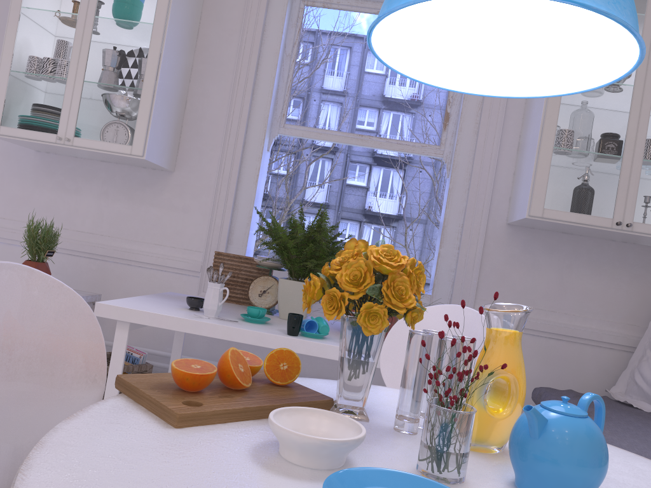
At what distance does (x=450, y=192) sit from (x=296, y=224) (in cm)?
104

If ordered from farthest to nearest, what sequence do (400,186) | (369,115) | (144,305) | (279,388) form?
(400,186)
(369,115)
(144,305)
(279,388)

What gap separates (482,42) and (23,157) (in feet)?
8.92

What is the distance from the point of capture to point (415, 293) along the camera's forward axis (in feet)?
3.43

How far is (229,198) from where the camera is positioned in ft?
10.0

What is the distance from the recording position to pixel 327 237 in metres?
2.41

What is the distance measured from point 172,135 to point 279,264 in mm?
999

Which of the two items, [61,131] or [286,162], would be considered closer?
[61,131]

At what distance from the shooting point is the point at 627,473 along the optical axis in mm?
1014

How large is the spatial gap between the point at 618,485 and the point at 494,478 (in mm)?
240

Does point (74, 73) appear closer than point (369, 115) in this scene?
Yes

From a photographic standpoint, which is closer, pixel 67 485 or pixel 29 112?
pixel 67 485

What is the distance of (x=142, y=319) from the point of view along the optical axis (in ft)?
6.67

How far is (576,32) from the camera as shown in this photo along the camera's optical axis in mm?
1332

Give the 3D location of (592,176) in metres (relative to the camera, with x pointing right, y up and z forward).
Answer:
(1.18, 0.30, 2.50)

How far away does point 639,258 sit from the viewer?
2.84m

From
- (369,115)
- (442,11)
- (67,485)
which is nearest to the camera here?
(67,485)

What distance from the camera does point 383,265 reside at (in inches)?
38.5

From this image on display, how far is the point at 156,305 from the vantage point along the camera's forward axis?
2.23m

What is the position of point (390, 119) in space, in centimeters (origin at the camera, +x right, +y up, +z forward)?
(36, 69, 313)

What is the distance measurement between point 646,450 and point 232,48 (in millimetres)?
2642

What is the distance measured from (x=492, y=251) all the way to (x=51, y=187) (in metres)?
2.43

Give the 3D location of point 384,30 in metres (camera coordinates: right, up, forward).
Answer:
(0.14, 0.50, 1.32)
